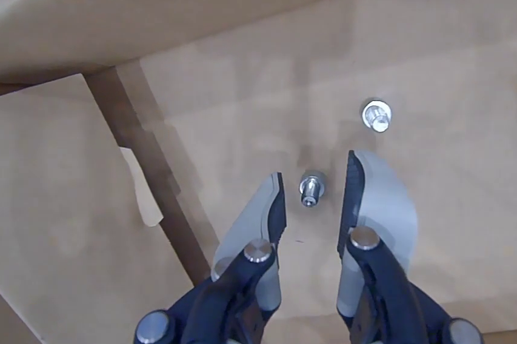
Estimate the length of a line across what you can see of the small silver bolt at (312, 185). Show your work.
Real span ≈ 1.8 cm
Endpoints: (312, 170), (312, 207)
Span in the image = 207 - 170 = 37 px
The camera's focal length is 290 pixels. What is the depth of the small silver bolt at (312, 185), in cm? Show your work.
Distance = focal length · real span / span in the image = 290 · 1.8 / 37 = 14.1 cm
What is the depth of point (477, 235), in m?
0.146
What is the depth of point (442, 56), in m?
0.114
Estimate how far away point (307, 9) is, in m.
0.113
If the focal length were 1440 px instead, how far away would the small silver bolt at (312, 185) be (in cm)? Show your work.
Distance = focal length · real span / span in the image = 1440 · 1.8 / 37 = 70.1 cm
